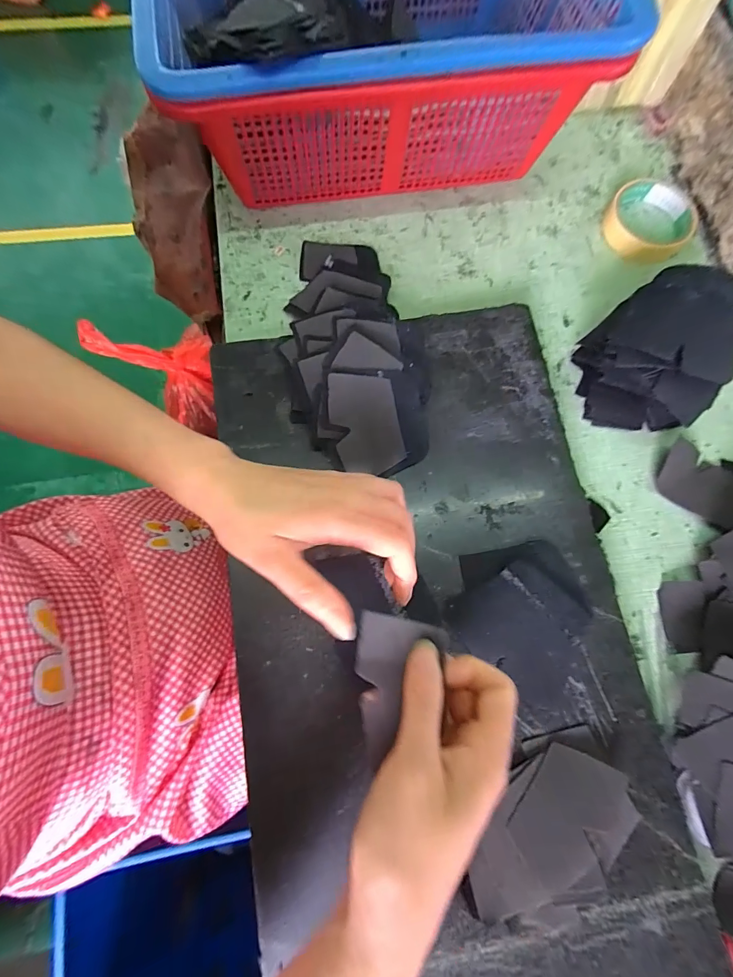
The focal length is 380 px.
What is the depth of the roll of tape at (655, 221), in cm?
39.9
